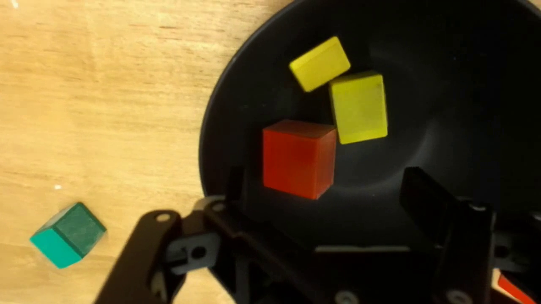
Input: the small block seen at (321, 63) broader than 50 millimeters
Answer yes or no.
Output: no
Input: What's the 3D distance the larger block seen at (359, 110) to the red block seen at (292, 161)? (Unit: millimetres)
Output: They're about 46 millimeters apart.
